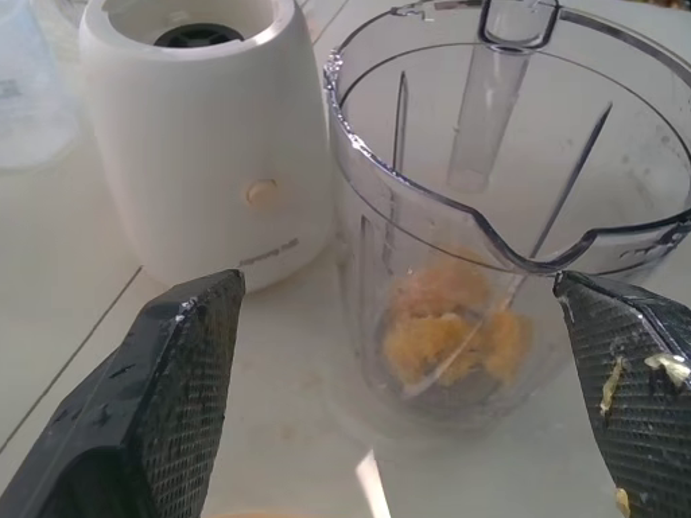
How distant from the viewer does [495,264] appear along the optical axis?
0.450 ft

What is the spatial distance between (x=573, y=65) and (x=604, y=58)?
0.48 inches

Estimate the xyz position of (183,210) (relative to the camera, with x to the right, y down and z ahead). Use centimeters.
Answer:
(-8.2, -2.5, 27.0)

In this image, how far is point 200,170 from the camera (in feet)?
0.839

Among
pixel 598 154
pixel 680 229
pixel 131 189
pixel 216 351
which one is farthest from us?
pixel 131 189

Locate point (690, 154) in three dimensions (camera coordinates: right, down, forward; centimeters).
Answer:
(11.6, -3.5, 17.5)

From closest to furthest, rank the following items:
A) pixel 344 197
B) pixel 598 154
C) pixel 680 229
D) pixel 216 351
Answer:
1. pixel 216 351
2. pixel 680 229
3. pixel 344 197
4. pixel 598 154

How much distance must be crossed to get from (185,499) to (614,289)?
7.0 centimetres

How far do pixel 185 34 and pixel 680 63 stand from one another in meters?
0.227

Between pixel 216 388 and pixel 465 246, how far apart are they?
0.254 ft

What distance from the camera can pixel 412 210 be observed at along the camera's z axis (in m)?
0.141

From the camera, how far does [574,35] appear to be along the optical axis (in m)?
0.207

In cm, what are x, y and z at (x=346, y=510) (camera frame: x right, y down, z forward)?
(0.0, 12.0, 25.5)

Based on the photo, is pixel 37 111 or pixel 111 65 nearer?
pixel 111 65

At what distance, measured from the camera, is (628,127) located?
0.202 metres

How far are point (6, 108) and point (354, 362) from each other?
0.298 m

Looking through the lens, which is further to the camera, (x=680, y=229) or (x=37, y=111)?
(x=37, y=111)

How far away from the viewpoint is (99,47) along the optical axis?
0.233 meters

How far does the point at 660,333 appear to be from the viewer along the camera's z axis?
70 mm

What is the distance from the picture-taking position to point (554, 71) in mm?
216

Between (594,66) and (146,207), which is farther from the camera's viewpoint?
(146,207)

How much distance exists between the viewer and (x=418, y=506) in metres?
0.258

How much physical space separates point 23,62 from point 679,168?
0.392 meters
